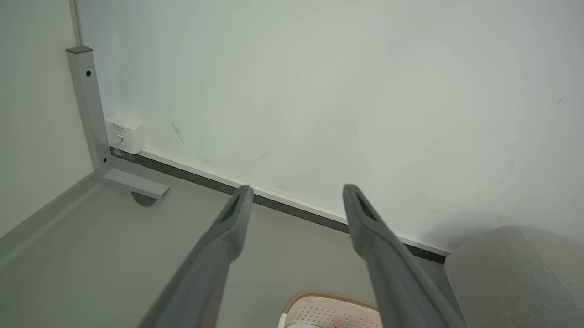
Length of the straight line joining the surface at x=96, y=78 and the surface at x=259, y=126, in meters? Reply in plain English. The vector from the surface at x=96, y=78 to the surface at x=259, y=126 has a length of 0.370 meters.
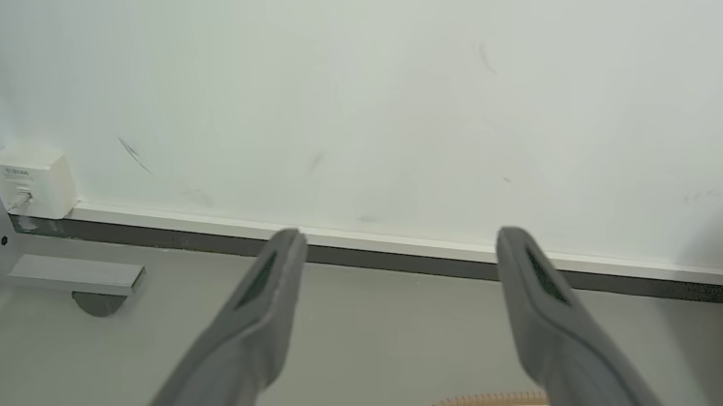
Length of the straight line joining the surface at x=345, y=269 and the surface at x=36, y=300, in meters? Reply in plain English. The vector from the surface at x=345, y=269 to the surface at x=36, y=300 has a length of 0.450 meters.
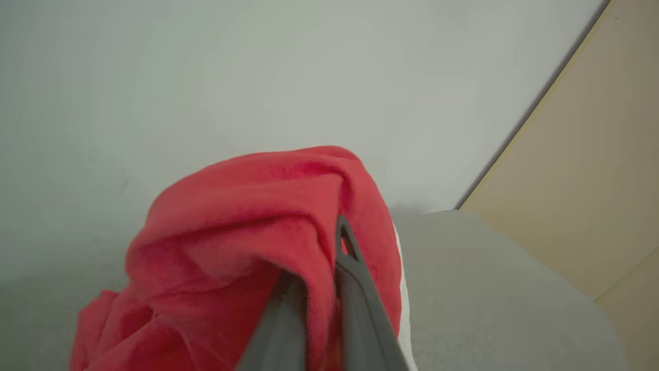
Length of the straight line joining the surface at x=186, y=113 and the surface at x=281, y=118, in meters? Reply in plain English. The vector from the surface at x=186, y=113 to the surface at x=281, y=118 has a length of 0.118 meters.
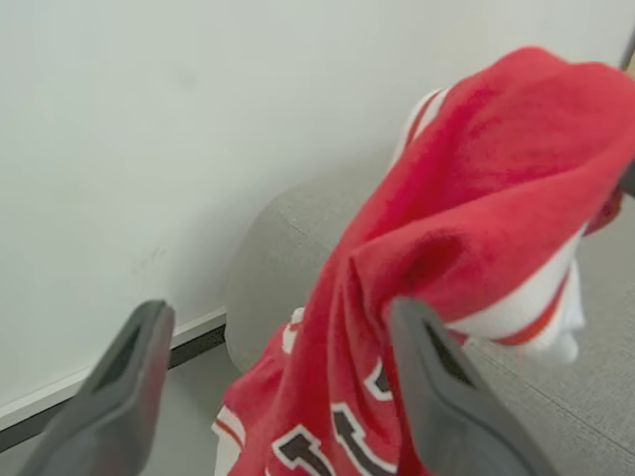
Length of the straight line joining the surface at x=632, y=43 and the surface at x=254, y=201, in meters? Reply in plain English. The vector from the surface at x=632, y=43 to the surface at x=254, y=201 has a length of 1.348 meters.
